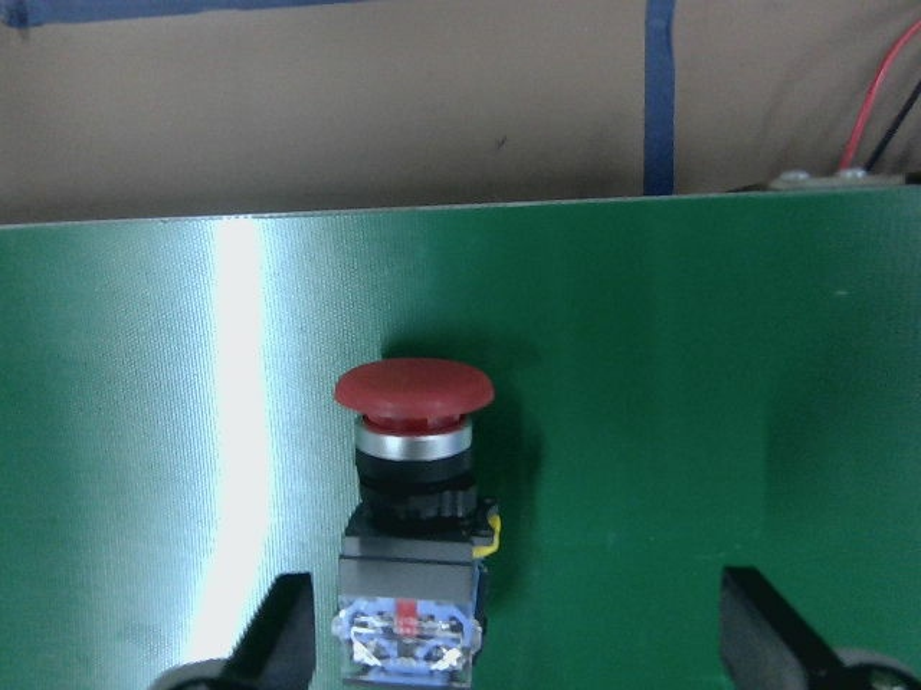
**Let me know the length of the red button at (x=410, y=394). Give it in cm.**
3.9

